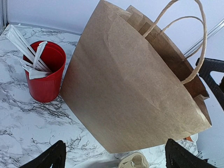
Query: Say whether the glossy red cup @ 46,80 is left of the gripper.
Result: Yes
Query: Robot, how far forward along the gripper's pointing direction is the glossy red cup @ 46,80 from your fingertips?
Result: 6 in
